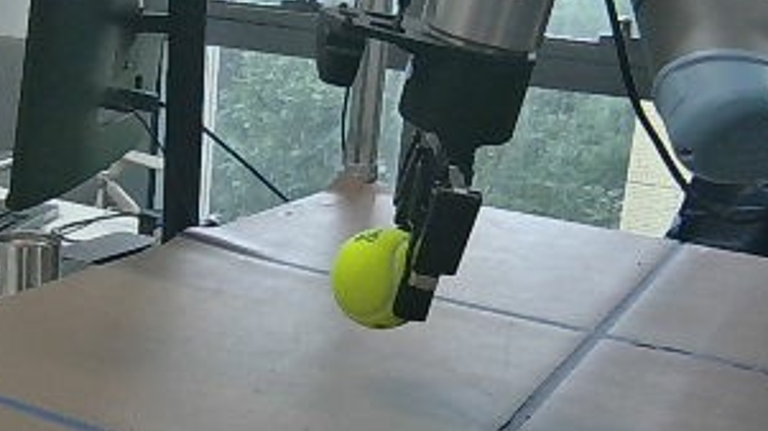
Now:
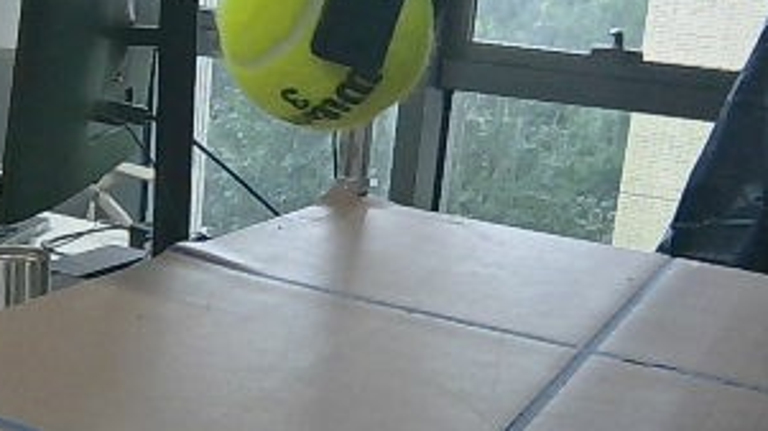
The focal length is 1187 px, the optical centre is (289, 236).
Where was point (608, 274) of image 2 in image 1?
[618, 259]
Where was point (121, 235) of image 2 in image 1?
[130, 222]
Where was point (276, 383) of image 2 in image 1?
[288, 367]
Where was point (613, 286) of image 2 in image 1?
[623, 271]
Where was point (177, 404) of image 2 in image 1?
[189, 386]
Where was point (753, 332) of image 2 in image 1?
[763, 316]
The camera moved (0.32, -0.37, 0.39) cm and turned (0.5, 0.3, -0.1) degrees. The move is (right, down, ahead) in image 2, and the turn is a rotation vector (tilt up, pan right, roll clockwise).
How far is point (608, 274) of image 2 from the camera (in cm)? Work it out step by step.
In image 1: (618, 259)
Lens distortion: small
With the camera's turn undone = (618, 259) rotated by (-0.5, -0.3, 0.1) degrees = (611, 270)
Shift in y = 270 - 274 = -4 px, too small to triangulate
Estimated depth: about 120.9 cm
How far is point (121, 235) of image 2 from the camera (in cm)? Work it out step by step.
In image 1: (130, 222)
Lens distortion: small
With the camera's turn undone = (130, 222) rotated by (-0.5, -0.3, 0.1) degrees = (124, 232)
Shift in x = 124 - 121 = 3 px, too small to triangulate
Estimated depth: about 154.2 cm
